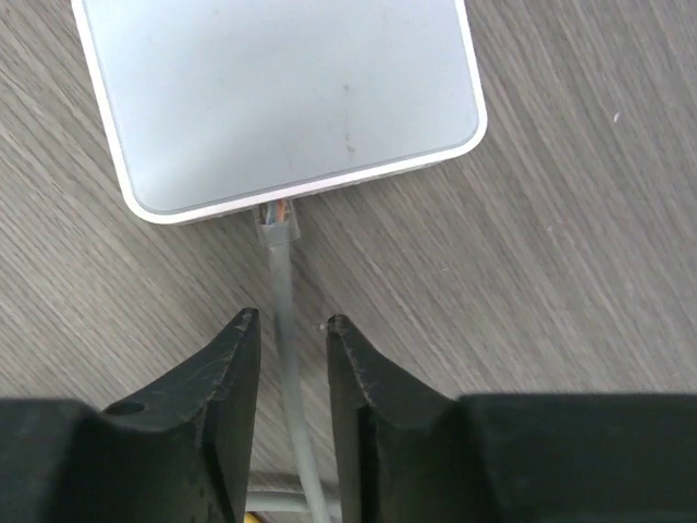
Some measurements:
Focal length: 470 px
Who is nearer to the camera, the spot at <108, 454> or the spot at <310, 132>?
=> the spot at <108, 454>
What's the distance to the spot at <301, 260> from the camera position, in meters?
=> 0.161 meters
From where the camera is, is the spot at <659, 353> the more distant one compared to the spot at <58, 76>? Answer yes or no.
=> yes
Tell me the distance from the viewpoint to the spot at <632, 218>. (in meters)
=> 0.191 meters
